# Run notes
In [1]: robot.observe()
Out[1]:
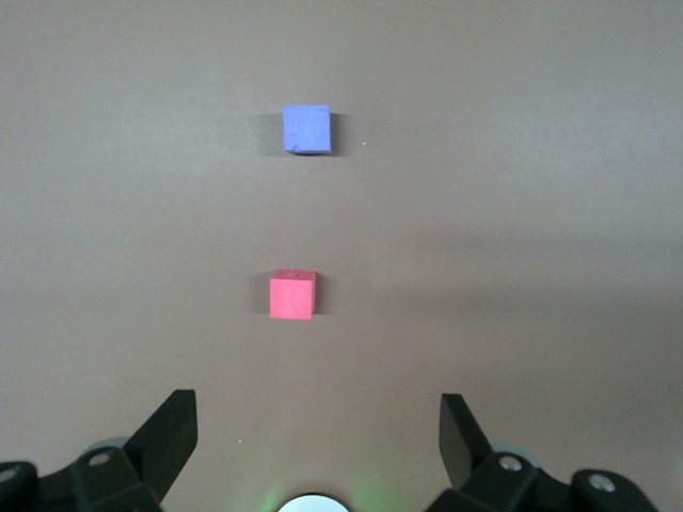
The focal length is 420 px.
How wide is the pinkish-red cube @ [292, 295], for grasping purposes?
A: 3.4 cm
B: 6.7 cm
B
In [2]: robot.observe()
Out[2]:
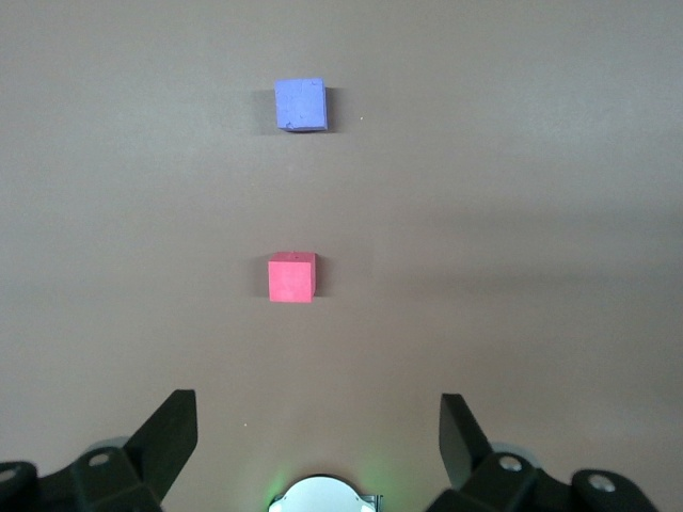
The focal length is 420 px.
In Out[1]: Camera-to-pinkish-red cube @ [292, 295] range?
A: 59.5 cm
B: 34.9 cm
A
